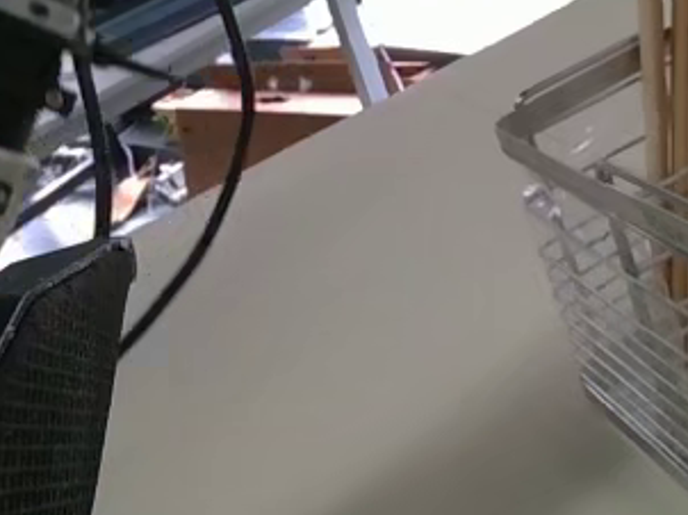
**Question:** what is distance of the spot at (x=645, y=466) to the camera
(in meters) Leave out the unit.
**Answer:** 0.359

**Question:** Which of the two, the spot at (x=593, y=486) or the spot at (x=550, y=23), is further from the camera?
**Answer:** spot at (x=550, y=23)

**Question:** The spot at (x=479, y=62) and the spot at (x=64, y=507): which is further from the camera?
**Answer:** spot at (x=479, y=62)

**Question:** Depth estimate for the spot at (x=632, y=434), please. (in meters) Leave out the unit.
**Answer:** 0.366

